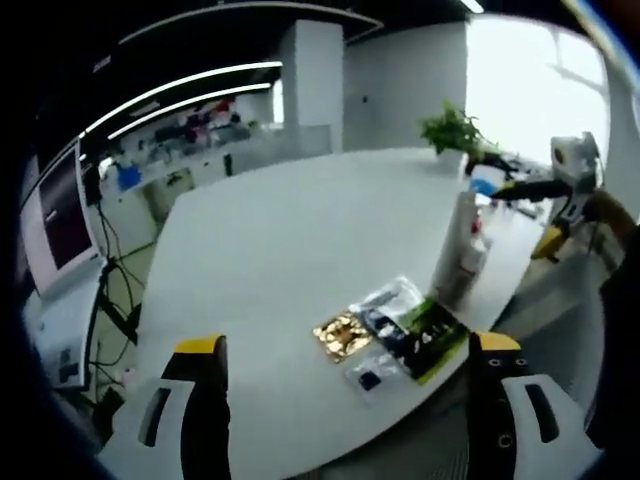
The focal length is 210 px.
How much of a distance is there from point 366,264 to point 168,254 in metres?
0.510

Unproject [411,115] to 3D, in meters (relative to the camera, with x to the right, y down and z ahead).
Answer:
(0.923, -1.682, 2.246)

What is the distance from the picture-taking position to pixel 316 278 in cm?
36.9

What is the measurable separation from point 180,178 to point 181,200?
2.851 meters

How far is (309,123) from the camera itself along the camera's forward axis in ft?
7.791

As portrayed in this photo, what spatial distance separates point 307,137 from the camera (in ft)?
5.789

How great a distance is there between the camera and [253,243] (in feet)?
1.516

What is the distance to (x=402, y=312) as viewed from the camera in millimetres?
298

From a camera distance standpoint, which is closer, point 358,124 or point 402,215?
point 402,215

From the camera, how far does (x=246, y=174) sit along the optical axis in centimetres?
97.9

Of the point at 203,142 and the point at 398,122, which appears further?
the point at 203,142

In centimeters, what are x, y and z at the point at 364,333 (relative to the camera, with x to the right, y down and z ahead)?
(3.4, 12.0, 27.6)

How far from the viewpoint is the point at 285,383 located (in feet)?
0.706

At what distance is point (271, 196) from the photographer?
2.273 feet

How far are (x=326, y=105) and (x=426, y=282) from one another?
9.044 feet

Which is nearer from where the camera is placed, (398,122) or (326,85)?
(326,85)

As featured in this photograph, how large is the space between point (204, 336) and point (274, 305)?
130mm
